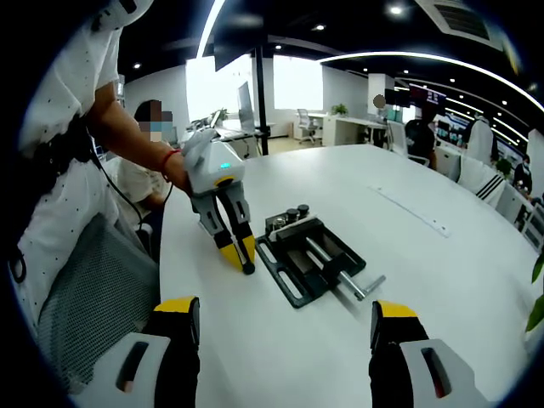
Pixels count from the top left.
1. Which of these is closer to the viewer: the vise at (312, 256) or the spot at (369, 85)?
Going with the vise at (312, 256).
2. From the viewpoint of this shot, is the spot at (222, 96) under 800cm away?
Yes.
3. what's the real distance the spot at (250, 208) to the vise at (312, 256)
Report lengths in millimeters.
The distance is about 216mm.
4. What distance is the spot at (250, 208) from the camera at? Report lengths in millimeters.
I'd estimate 424mm.
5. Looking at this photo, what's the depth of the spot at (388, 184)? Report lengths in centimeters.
Somewhere near 53.6cm.
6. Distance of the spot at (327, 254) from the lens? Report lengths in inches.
9.7in, roughly.
